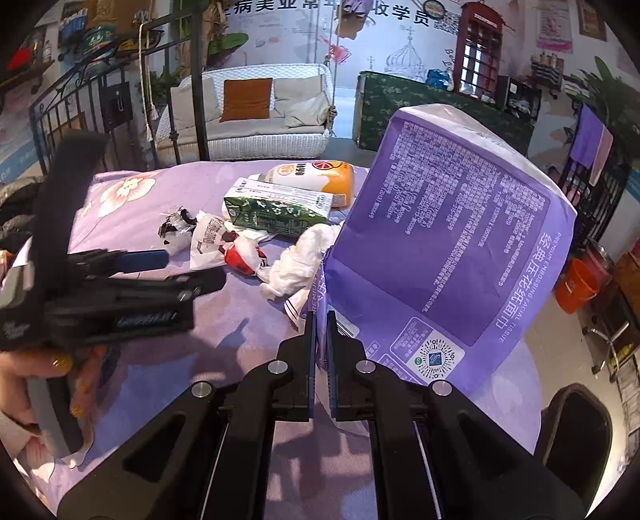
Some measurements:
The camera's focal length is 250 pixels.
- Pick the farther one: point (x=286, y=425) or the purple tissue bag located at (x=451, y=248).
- The more distant is point (x=286, y=425).
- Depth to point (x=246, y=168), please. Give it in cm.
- Around 41.1cm.
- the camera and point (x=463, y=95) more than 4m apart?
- no
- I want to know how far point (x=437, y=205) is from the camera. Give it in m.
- About 0.097m.
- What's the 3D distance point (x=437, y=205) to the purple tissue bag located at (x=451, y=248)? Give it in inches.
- About 0.8in apart.
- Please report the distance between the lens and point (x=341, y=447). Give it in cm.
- The depth is 13.3cm.
